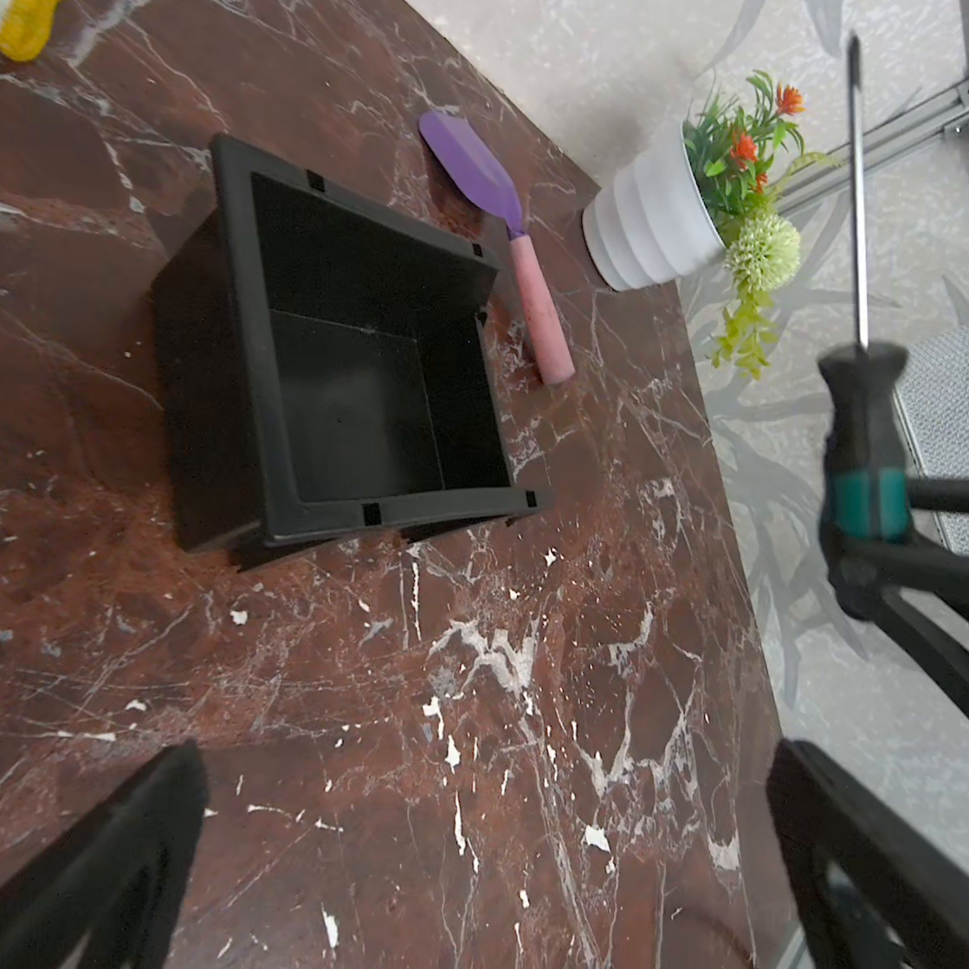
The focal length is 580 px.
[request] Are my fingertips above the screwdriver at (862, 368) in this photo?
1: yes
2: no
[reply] 2: no
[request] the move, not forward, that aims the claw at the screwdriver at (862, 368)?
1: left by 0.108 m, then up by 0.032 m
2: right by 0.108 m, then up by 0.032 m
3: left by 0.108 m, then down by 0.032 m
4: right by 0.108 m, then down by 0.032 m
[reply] 2: right by 0.108 m, then up by 0.032 m
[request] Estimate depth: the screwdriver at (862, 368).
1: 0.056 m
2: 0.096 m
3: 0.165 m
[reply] 3: 0.165 m
